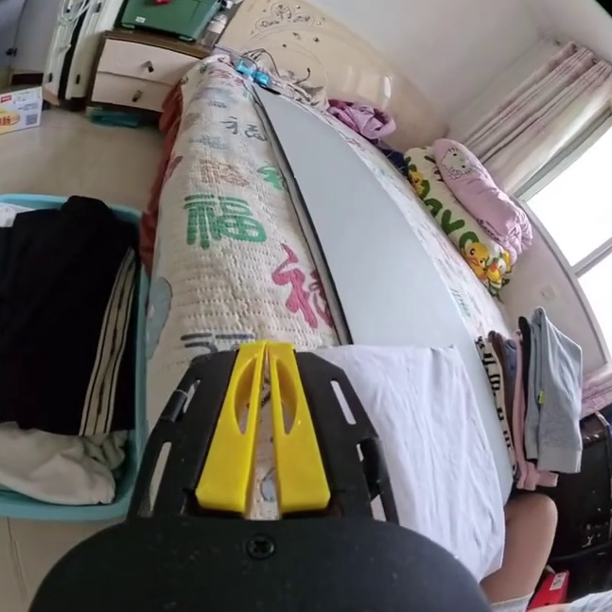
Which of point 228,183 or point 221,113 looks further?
point 221,113

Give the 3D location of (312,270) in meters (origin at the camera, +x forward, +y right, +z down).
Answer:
(0.357, 0.009, -0.048)

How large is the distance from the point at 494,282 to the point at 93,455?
80.72 inches

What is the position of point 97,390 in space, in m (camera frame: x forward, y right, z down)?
(0.308, -0.314, 0.122)

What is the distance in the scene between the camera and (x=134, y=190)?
3.087 ft

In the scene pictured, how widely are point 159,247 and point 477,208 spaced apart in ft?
5.605

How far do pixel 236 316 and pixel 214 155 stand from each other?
1.167 feet

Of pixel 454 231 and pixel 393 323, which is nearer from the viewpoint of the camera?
pixel 393 323

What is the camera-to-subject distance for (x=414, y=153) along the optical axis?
1.753m

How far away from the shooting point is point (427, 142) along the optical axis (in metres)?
2.157

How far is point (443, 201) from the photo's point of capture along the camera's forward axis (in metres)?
1.532

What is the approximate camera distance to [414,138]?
2.113 m

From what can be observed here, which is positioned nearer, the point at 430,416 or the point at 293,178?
the point at 430,416

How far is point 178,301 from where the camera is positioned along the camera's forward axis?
0.239m

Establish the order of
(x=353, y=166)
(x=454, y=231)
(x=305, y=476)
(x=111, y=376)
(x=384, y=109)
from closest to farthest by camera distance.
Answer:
(x=305, y=476) < (x=111, y=376) < (x=353, y=166) < (x=454, y=231) < (x=384, y=109)

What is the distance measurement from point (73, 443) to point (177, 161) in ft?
1.677

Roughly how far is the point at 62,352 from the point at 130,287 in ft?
0.609

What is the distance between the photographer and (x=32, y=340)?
9.62 inches

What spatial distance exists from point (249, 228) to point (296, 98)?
1481 millimetres

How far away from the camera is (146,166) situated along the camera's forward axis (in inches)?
41.45

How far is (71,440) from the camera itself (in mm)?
263

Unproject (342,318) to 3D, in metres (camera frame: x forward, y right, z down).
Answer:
(0.320, 0.045, 0.014)

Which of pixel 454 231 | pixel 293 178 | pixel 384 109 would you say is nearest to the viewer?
pixel 293 178
